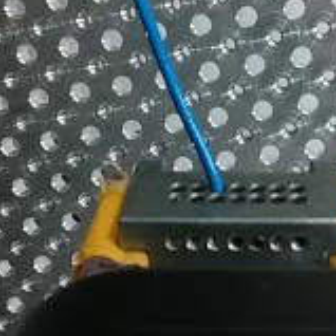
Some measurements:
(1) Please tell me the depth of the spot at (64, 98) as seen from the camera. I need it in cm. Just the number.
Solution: 31.1
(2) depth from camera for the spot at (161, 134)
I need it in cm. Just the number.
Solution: 31.7
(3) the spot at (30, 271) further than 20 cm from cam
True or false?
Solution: True
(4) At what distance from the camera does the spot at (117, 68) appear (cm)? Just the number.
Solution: 31.0
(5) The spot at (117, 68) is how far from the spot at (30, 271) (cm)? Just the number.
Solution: 11.6
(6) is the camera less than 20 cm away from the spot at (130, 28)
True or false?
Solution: False
